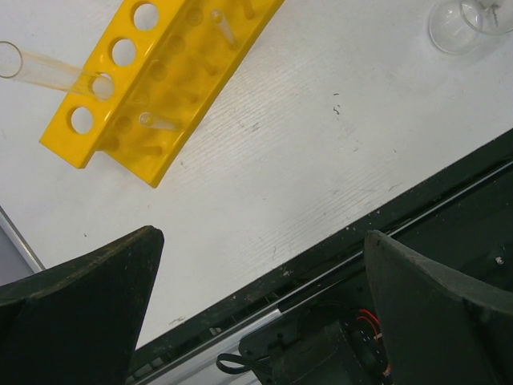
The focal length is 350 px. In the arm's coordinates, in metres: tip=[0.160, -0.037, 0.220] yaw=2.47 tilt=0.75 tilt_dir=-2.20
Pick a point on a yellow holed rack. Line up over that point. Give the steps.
Yellow holed rack: pixel (191, 51)
Where the gripper would land: (277, 184)
Gap right in the picture ≈ -0.083 m
Gap up in the picture ≈ 0.129 m
Picture right, in the arm's axes = (cos(yaw), sin(yaw)) = (cos(2.47), sin(2.47)) = (-0.783, 0.622)
Picture up, in the arm's axes = (-sin(yaw), cos(yaw)) = (-0.622, -0.783)
Move = gap right × picture right + gap up × picture up = -0.083 × (-0.783, 0.622) + 0.129 × (-0.622, -0.783) = (-0.015, -0.153) m
Target = tip + move = (0.160, -0.037) + (-0.015, -0.153) = (0.145, -0.190) m
Length of the move = √((-0.015)² + (-0.153)²) = 0.154 m
Already lined up (within 0.02 m)? 0.154 ≥ 0.02, so no
